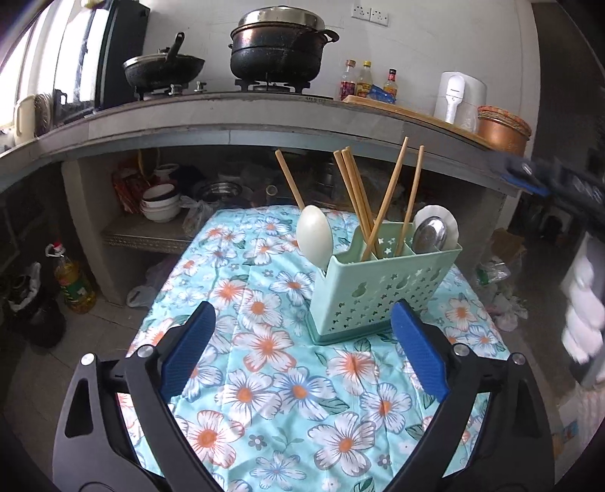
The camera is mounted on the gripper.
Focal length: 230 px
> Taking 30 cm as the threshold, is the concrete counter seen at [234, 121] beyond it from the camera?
Yep.
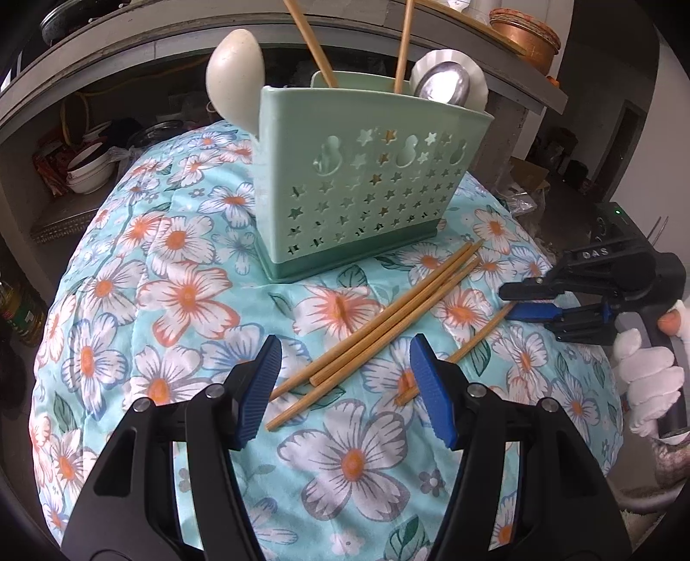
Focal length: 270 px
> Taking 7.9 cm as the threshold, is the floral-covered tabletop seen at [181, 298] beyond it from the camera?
Yep.
